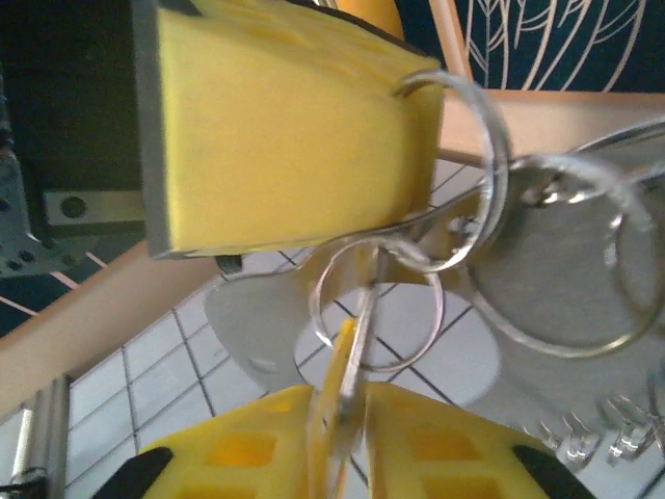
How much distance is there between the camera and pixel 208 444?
0.218 ft

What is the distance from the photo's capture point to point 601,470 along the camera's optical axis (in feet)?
0.93

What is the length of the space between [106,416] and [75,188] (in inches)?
22.76

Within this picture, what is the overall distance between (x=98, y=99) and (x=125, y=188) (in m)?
0.03

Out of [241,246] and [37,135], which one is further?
[37,135]

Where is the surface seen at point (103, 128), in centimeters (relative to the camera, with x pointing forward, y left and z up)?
(10.1, 5.7, 3.1)

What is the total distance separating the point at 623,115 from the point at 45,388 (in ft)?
3.01

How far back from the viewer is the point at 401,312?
0.47 m

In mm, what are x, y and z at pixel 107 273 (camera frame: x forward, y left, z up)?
(687, 378, -34)

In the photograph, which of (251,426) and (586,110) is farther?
(586,110)

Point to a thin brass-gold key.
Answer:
(342, 355)

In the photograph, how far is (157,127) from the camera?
6.1 centimetres

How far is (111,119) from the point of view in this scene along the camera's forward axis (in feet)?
0.33

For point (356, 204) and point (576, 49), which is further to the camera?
point (576, 49)

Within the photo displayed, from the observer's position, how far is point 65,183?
105mm

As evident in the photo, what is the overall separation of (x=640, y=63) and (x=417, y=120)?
1.500ft

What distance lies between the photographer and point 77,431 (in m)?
0.57

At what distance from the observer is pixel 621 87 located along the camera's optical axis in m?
0.41
